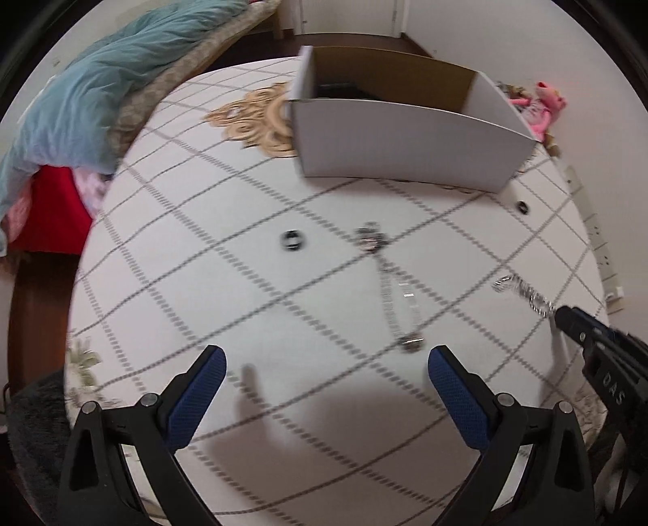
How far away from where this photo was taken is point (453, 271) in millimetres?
152

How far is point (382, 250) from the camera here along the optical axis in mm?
158

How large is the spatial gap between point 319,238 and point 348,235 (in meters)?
0.020

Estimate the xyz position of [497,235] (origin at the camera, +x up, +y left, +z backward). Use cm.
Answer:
(3.1, -13.6, -16.2)

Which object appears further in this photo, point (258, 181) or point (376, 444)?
point (258, 181)

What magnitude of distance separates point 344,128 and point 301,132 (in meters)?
0.027

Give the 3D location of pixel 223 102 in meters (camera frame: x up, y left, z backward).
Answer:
(0.213, 0.127, -0.233)

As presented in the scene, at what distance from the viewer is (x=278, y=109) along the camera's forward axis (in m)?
0.218

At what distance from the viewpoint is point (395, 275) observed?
152 mm

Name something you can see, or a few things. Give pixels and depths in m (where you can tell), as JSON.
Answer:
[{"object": "teal blanket", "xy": [81, 89]}, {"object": "open white cardboard box", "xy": [405, 142], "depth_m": 0.141}, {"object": "white checked cloth", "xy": [203, 283], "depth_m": 0.151}, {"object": "beige lace mat", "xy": [259, 117]}, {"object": "dark ring", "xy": [293, 240]}]

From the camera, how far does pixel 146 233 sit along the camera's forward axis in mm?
167

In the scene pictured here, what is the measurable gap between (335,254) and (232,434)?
130mm

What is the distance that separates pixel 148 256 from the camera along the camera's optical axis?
6.28 inches

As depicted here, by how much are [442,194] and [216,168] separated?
0.190 metres

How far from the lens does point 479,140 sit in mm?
127

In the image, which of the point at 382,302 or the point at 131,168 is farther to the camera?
the point at 131,168

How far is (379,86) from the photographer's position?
192 mm
